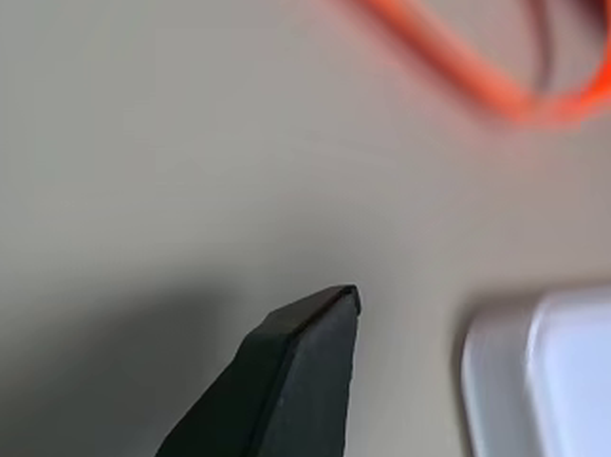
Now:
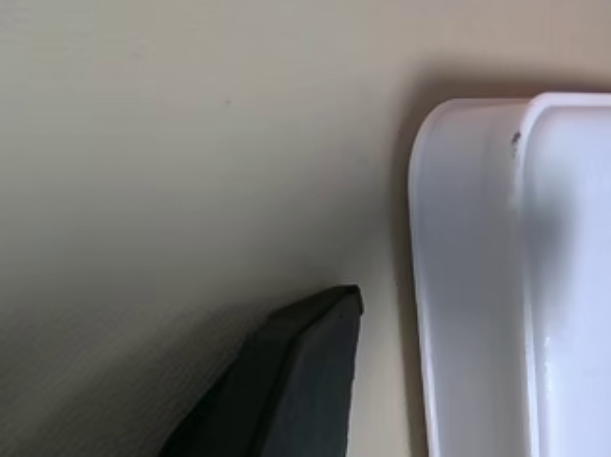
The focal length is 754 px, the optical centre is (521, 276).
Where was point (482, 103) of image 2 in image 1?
[508, 312]
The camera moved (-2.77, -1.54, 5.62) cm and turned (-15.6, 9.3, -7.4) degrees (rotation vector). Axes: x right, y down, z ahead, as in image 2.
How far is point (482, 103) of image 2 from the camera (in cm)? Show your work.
Match in image 1: (508, 312)
Lens distortion: small
Corrected for the turn = (508, 312) rotated by (15.6, -9.3, 7.4) degrees = (391, 92)
Disparity in x = 391 − 482 = -91 px
Pixels from centre = 391 − 521 = -130 px
Depth = (focal length × move right − pixels from centre × move ahead) ÷ disparity = (754 × (-2.77) − (-130) × 5.62) ÷ (-91) = (-2088.58 − (-730.6)) ÷ (-91) = -1357.98 ÷ (-91) = 14.9 cm
